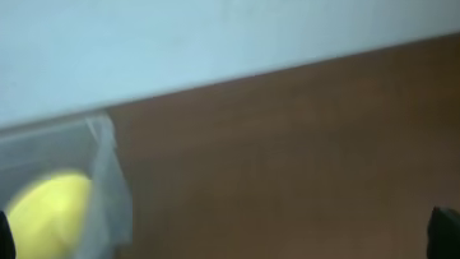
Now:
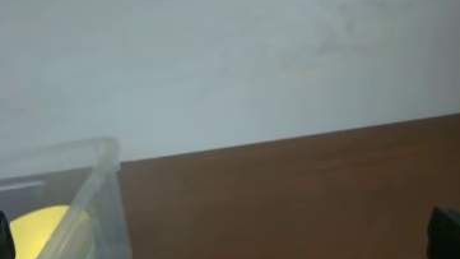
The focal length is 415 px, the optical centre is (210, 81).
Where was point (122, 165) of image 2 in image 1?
[107, 108]
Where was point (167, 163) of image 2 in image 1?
[149, 105]
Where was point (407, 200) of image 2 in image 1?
[358, 137]
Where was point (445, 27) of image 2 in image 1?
out of view
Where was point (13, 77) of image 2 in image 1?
out of view
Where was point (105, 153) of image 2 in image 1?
[102, 135]
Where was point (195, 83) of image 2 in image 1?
[168, 32]
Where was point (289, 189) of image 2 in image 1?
[261, 129]
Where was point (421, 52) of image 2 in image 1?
out of view
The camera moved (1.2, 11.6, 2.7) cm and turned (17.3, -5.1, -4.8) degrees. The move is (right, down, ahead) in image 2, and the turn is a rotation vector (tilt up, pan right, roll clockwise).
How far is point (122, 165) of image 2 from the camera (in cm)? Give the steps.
Same point in image 1: (107, 108)
Lens distortion: small
Corrected for the turn = (107, 108) rotated by (-17.3, 5.1, 4.8) degrees = (133, 231)
Disparity in y = 231 − 165 = 66 px
Pixels from centre = 231 − 81 = 150 px
Depth = (focal length × move down − pixels from centre × move ahead) / disparity = (415 × 11.6 − 150 × 2.7) / 66 = (4814 − 405) / 66 = 4409 / 66 = 66.8 cm
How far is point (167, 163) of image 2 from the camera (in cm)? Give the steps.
Same point in image 1: (149, 105)
Lens distortion: small
Corrected for the turn = (149, 105) rotated by (-17.3, 5.1, 4.8) degrees = (177, 232)
Disparity in y = 232 − 163 = 69 px
Pixels from centre = 232 − 81 = 151 px
Depth = (focal length × move down − pixels from centre × move ahead) / disparity = (415 × 11.6 − 151 × 2.7) / 69 = (4814 − 407.7) / 69 = 4406.3 / 69 = 63.9 cm
